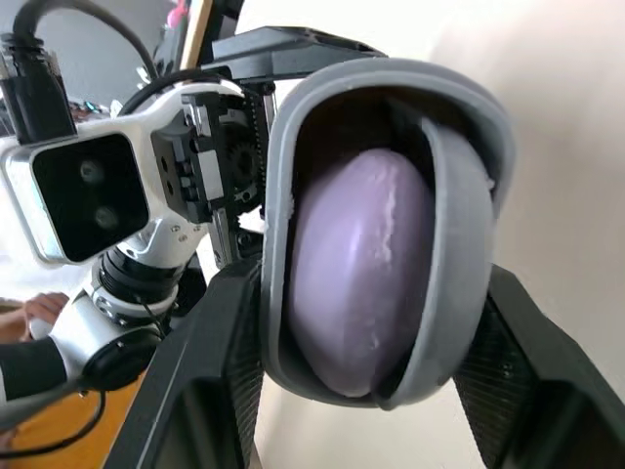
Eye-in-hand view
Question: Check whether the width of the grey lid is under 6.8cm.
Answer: yes

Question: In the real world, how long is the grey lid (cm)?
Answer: 6.0

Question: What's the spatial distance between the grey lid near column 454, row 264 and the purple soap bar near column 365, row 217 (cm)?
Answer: 1.5

